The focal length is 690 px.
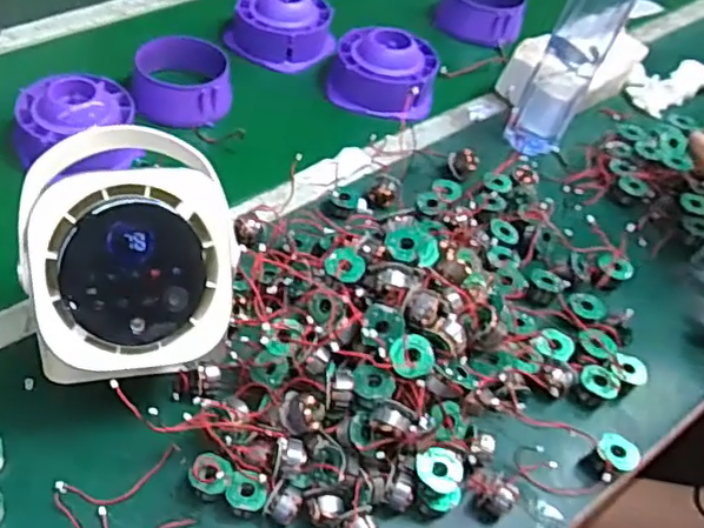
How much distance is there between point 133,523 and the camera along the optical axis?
0.47 metres

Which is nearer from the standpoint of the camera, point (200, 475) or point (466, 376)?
point (200, 475)

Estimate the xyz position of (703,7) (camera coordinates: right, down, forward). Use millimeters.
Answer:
(533, -396, 1258)

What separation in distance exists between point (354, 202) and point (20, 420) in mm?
417

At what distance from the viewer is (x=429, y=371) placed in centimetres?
53.2

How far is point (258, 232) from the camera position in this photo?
69.5 centimetres

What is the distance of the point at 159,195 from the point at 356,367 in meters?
0.21

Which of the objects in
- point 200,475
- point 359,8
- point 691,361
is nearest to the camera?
point 200,475

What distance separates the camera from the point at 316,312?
587mm

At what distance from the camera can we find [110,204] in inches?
18.05

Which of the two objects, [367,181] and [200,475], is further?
[367,181]

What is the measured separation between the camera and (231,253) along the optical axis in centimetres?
50.0

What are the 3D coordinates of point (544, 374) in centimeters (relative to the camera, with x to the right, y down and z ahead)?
(16.3, 9.9, 64.4)

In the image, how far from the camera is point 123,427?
1.746 ft

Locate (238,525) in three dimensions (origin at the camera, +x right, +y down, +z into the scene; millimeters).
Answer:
(-85, 199, 502)

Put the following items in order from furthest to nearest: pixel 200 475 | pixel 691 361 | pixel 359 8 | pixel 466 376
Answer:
1. pixel 359 8
2. pixel 691 361
3. pixel 466 376
4. pixel 200 475

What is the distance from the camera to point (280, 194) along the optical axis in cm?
76.1

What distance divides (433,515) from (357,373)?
0.12 metres

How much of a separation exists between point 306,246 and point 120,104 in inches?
10.77

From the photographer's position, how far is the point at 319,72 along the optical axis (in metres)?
1.01

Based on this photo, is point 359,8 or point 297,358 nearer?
point 297,358

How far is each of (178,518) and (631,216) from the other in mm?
643

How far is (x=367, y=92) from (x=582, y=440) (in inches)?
19.34
